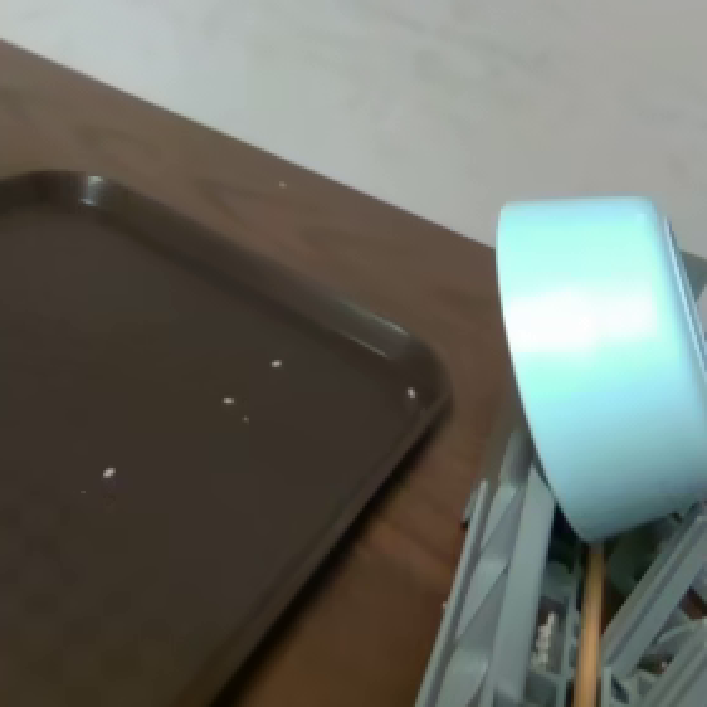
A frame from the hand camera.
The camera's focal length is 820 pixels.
Someone sees this photo directly on a screen. Which half, right or left, should they look at to find the white bowl @ (600, 310)? right
If I pad the canvas so the white bowl @ (600, 310) ends up centred, which side needs no padding, left or right? left
If you guide a person sharing the camera's view toward the dark brown serving tray @ (8, 361) by clock directions, with 12 straight ahead, is it closer to 9 o'clock or 3 o'clock? 9 o'clock
